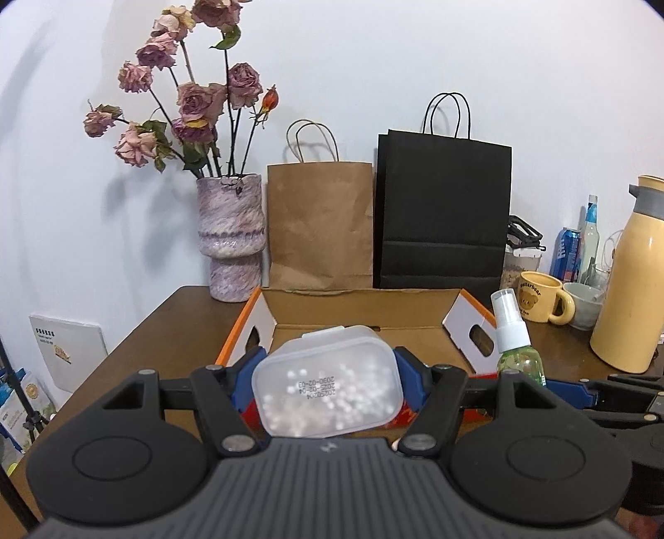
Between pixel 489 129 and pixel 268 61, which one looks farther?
pixel 489 129

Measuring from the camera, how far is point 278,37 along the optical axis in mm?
515

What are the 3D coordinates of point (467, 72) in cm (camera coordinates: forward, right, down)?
(53.4, 31.0, -45.9)

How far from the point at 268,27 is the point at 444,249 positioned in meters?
0.61

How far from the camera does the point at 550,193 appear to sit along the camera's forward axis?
0.62 meters

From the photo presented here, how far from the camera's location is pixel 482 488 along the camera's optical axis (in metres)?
0.04

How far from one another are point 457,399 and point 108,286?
2.969 feet

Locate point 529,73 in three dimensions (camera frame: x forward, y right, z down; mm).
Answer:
(520, 494, -504)

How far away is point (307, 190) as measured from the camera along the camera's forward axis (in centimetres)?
57.8

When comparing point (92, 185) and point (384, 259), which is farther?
point (92, 185)

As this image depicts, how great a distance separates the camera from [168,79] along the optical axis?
535 mm

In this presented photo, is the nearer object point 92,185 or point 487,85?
point 487,85

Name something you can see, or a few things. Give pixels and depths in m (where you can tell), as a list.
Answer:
- grey bowl (587,299)
- cream thermos (635,277)
- black paper bag (442,211): 0.532 m
- yellow bear mug (539,297): 0.495 m
- frosted plastic bottle (327,393): 0.113 m
- brown paper bag (319,226): 0.587 m

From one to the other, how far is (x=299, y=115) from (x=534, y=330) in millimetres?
628

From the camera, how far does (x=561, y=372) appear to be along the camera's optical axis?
35.2cm

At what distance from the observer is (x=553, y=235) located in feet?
2.15

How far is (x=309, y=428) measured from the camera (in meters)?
0.11

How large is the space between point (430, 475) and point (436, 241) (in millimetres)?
540
